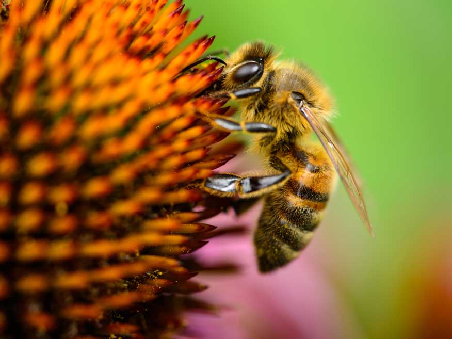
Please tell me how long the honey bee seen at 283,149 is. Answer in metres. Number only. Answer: 0.012
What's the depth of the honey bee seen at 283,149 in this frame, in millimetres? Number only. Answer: 59
